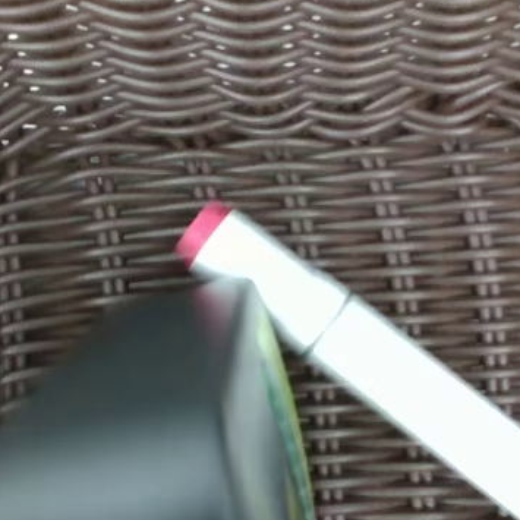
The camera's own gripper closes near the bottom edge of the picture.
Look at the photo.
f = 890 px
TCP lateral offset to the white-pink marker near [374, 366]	right 0.9 in
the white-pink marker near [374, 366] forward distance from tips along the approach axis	2.9 in
